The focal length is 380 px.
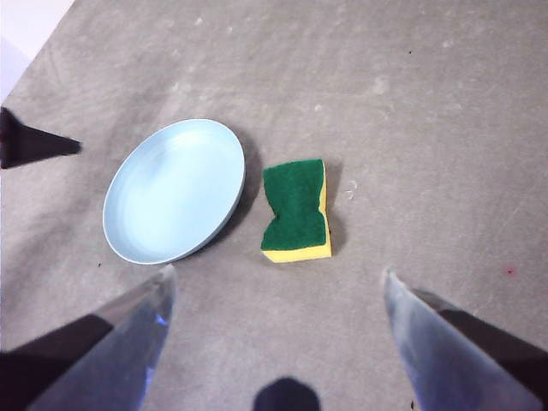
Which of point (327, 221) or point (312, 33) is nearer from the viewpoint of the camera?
point (327, 221)

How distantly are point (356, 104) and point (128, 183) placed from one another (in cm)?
32.0

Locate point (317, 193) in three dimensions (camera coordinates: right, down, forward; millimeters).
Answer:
(36, -11, 385)

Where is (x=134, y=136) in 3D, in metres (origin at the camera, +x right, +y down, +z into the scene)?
(-0.220, -0.102, 0.583)

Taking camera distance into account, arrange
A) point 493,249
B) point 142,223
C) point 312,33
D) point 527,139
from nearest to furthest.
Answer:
point 493,249, point 527,139, point 142,223, point 312,33

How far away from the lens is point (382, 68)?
1.514ft

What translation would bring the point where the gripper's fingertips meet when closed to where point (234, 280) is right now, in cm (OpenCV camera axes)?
(-4.9, 5.5, 27.6)

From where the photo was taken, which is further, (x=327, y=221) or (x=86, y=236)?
(x=86, y=236)

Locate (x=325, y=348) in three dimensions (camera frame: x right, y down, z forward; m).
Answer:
(0.040, 0.128, 0.344)

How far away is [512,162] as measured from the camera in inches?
13.93

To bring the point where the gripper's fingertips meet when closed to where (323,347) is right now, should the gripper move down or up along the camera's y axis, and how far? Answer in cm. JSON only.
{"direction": "down", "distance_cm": 10.2}

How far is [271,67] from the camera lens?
538 millimetres

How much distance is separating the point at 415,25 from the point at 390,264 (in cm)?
30.3

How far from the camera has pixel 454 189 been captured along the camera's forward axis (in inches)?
14.31

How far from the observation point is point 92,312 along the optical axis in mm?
96

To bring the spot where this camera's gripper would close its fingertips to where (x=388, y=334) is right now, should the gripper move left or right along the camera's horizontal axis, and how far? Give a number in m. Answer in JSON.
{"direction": "right", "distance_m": 0.092}

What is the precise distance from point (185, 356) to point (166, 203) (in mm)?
192

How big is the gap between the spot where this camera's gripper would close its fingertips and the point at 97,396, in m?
0.066

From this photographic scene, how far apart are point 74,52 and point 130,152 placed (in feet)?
1.202

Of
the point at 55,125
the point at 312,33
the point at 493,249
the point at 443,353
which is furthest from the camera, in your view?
the point at 55,125

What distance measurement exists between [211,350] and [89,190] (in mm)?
323

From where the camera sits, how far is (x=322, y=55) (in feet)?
1.676

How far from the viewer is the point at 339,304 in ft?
1.170

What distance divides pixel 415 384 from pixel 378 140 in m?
0.339

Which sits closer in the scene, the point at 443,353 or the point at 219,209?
the point at 443,353

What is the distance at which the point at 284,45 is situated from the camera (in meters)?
0.548

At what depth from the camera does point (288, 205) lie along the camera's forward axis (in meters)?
0.387
